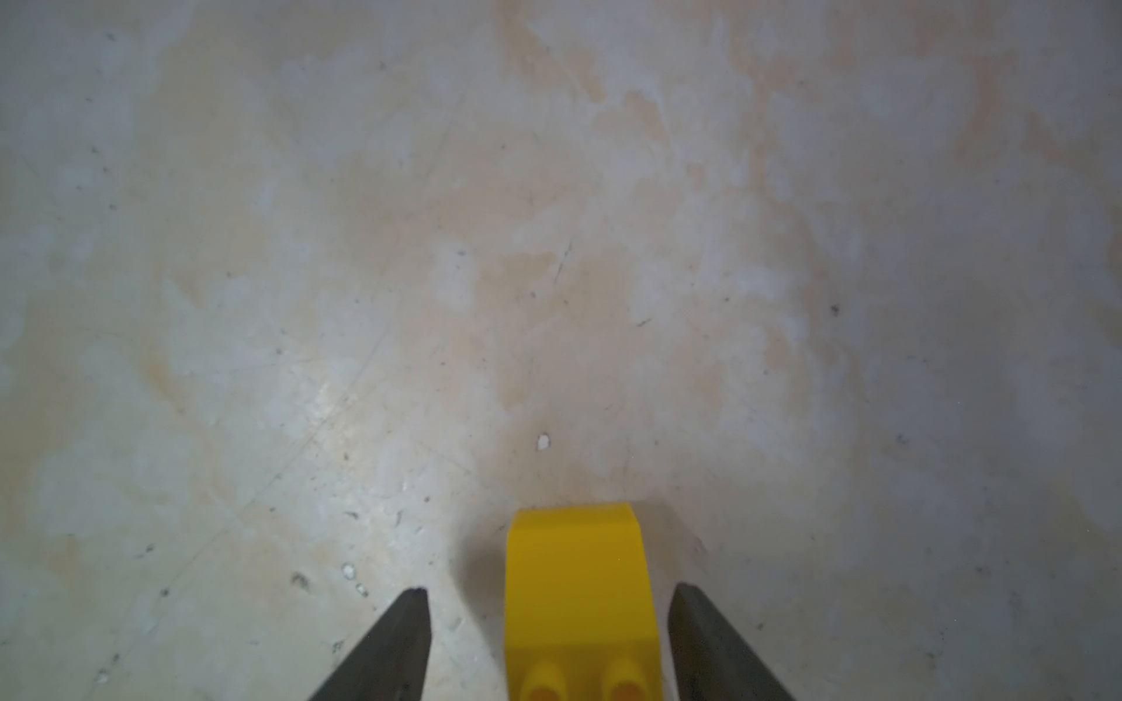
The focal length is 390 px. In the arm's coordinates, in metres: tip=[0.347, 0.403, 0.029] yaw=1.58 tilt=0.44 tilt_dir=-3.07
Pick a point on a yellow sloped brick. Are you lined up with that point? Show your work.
Yellow sloped brick: pixel (580, 582)
Going straight down, the gripper lands at: (555, 590)
Offset right in the picture ≈ 0.005 m
Offset up in the picture ≈ 0.008 m
Picture right, in the arm's axes = (cos(yaw), sin(yaw)) = (cos(1.58), sin(1.58)) = (-0.009, 1.000)
Picture up, in the arm's axes = (-sin(yaw), cos(yaw)) = (-1.000, -0.009)
Move = offset right · picture right + offset up · picture up = 0.005 · (-0.009, 1.000) + 0.008 · (-1.000, -0.009) = (-0.008, 0.005) m
Goal = tip + move = (0.347, 0.403) + (-0.008, 0.005) = (0.339, 0.408) m
Length of the move = √((-0.008)² + 0.005²) = 0.009 m
Lined up (within 0.02 m)? 0.009 < 0.02, so yes
